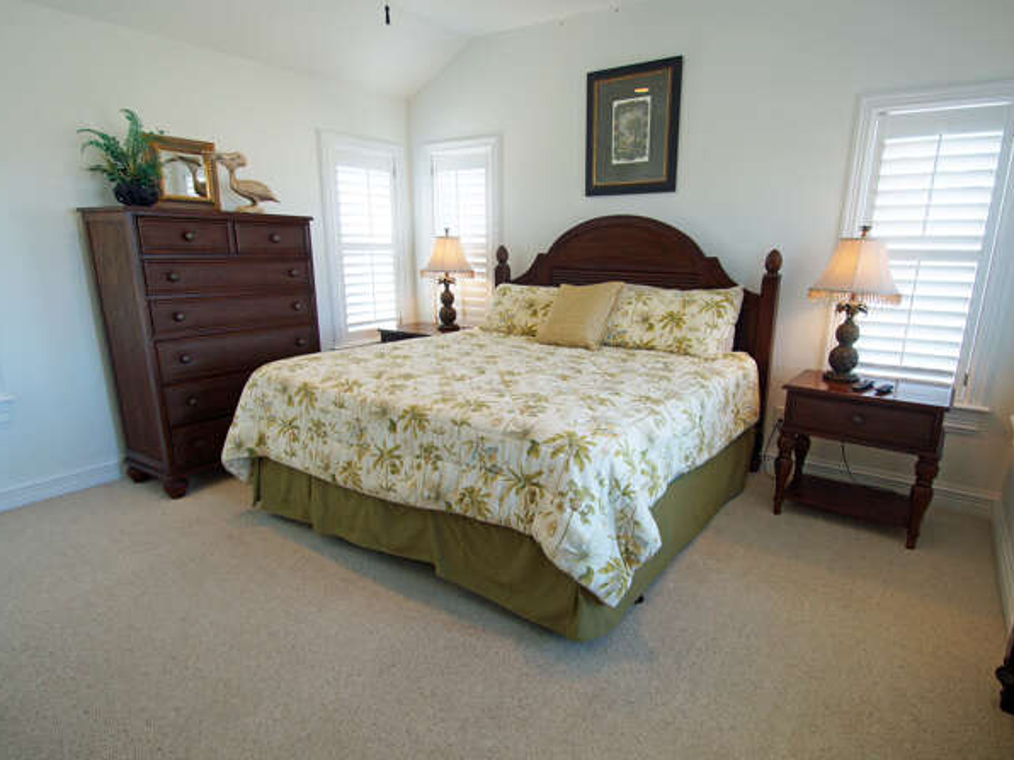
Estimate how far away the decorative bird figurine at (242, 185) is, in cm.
319.3
